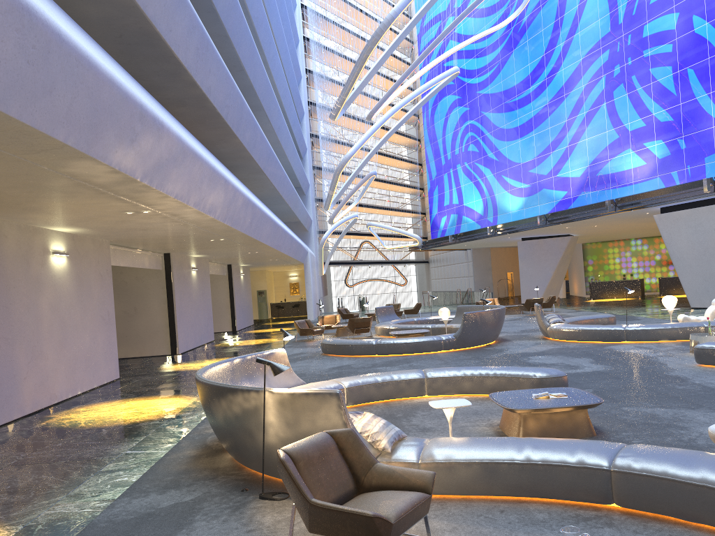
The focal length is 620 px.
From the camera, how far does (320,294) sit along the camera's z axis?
4757 cm

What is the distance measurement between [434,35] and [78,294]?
37276mm

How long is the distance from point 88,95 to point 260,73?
15.2m

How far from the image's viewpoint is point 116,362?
50.0ft

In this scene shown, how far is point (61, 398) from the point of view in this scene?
12.3 metres

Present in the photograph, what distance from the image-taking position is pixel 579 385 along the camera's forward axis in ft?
33.0

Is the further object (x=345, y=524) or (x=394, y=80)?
(x=394, y=80)

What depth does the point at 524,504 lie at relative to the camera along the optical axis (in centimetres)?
504

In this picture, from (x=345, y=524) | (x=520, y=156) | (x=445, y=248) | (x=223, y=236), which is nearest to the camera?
(x=345, y=524)

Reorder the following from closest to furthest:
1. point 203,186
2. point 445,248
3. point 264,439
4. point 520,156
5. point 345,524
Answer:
1. point 345,524
2. point 264,439
3. point 203,186
4. point 520,156
5. point 445,248

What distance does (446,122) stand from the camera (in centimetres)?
4310

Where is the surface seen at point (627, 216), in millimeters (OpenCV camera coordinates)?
(12538, -3367, 28752)

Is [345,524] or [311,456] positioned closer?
[345,524]

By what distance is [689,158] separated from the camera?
2399 centimetres

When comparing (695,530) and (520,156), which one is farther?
(520,156)

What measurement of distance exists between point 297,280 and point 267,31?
88.0ft

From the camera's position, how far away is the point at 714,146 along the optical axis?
22.9m

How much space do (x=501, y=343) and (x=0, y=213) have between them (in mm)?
12487

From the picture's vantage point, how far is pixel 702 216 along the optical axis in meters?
23.6

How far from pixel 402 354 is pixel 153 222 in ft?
23.1

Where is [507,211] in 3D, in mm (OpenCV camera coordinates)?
(8844, -4568, 36544)

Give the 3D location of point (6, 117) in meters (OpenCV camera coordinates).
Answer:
(-2.86, -1.40, 5.04)

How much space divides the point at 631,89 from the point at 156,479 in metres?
26.6
